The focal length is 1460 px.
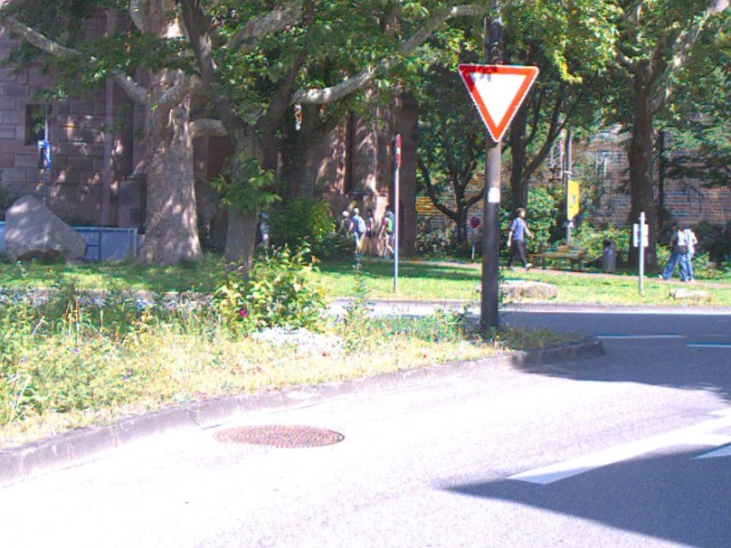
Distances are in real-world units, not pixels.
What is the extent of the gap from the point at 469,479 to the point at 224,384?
2.76 metres

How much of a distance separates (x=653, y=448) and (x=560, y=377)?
3313mm

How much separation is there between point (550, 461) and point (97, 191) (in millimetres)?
43144

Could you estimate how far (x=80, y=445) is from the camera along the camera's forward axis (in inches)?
331

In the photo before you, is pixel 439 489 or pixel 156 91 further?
pixel 156 91

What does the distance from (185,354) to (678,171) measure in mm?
69455

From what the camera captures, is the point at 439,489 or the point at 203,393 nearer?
the point at 439,489

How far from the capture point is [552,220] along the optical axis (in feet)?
257

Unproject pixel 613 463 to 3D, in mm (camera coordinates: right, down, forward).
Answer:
(1458, 1061, 8878)

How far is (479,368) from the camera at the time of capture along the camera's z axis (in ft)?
42.1

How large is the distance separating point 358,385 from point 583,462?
290cm

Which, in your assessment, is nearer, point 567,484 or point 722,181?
point 567,484

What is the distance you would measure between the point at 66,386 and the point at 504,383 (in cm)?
415

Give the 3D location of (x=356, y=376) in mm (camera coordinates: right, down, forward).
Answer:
(-81, 771, 11683)

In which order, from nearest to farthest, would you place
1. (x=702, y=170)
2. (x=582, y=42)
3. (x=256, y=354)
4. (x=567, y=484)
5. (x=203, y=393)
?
(x=567, y=484) → (x=203, y=393) → (x=256, y=354) → (x=582, y=42) → (x=702, y=170)

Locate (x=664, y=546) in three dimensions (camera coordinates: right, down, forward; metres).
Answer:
(1.35, 1.17, 6.85)

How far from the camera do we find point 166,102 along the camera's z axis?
29.0m

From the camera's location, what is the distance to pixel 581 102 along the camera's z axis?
71.3 meters

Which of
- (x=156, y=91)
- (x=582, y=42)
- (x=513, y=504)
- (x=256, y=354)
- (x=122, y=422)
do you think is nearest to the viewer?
(x=513, y=504)

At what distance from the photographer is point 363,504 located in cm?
757

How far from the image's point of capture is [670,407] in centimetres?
1100

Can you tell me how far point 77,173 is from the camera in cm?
5011

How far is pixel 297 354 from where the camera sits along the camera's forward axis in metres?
12.2
